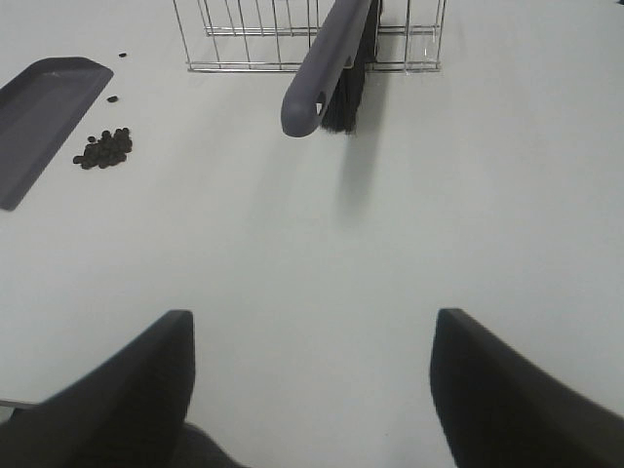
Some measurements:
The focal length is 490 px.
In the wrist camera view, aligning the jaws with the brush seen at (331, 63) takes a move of 2 cm right and 5 cm up.
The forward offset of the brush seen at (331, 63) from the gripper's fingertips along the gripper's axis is 28 cm.
